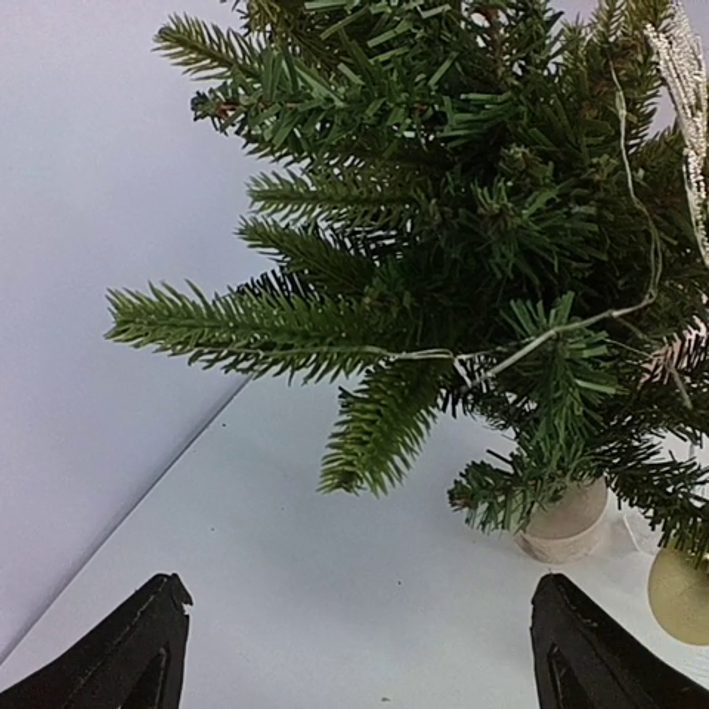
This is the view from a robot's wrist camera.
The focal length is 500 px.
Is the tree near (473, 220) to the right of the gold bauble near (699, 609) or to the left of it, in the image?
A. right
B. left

B. left

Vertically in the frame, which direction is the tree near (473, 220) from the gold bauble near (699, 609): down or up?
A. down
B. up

B. up

